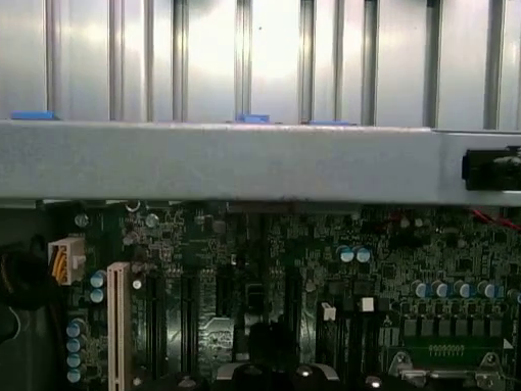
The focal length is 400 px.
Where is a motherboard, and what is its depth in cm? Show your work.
Pixel: (404, 290)
Endpoints: (68, 303), (518, 312)
Size in the image = sqrt((518 - 68)^2 + (312 - 303)^2) = 450 px
Real size ≈ 27.2 cm
Distance = focal length * real size / size in the image = 400 * 27.2 / 450 = 24.2 cm
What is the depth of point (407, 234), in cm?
23.8
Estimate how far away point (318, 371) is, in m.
0.11
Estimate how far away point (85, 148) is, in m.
0.09
